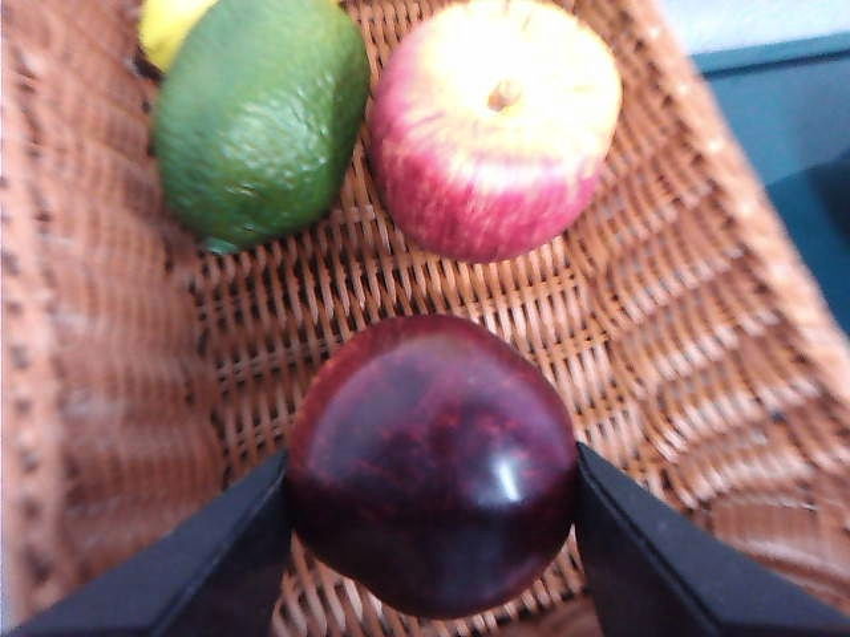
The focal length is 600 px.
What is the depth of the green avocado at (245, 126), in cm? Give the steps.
Real span ≈ 5.6 cm
Edges: (154, 126), (359, 126)
Span in pixels = 359 - 154 = 205 px
Depth = focal length × real span / span in pixels = 600 × 5.6 / 205 = 16.4 cm
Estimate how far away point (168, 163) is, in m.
0.164
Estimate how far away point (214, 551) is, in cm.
8.4
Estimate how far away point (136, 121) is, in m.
0.197
